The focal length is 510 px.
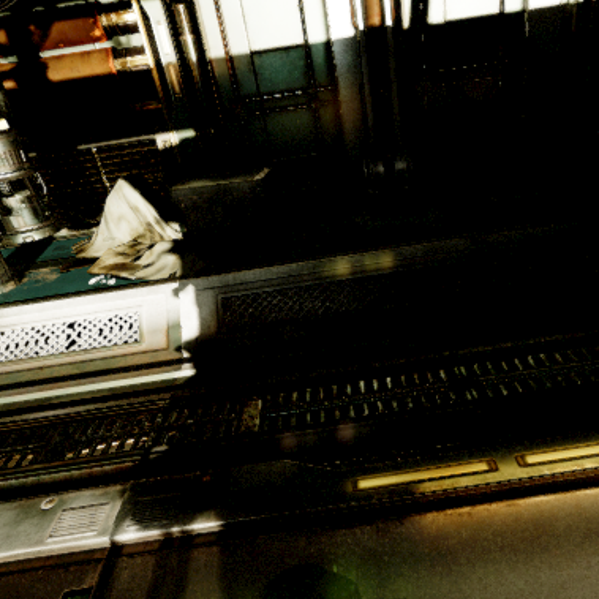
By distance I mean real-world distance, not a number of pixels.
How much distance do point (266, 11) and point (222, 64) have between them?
1.96 feet

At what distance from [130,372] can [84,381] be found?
1.03 feet

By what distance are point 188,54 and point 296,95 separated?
40.3 inches

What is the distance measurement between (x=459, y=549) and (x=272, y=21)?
459 centimetres

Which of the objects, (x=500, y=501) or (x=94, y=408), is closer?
(x=500, y=501)

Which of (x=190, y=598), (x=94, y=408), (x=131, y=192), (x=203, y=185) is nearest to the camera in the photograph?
(x=190, y=598)

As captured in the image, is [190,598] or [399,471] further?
[399,471]

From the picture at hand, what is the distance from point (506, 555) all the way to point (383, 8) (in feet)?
14.7

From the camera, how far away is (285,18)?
4768mm

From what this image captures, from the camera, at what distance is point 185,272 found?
12.9 feet

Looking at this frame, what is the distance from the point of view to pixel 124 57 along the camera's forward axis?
502 centimetres

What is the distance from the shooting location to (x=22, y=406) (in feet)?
11.4

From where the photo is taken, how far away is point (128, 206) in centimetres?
471

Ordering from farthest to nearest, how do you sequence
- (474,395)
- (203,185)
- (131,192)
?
(131,192) → (203,185) → (474,395)

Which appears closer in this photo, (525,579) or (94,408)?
(525,579)

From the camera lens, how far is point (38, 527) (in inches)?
93.5

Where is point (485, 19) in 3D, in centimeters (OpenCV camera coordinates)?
(173, -254, 471)

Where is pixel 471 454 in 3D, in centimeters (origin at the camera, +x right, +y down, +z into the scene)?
(81, 73, 225)

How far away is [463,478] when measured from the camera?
2.13m

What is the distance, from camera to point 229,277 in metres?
3.80

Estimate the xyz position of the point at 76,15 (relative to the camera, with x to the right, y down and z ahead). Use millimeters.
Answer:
(-1922, -2473, 4873)

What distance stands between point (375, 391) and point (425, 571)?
1174 mm

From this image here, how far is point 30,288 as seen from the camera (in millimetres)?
4258
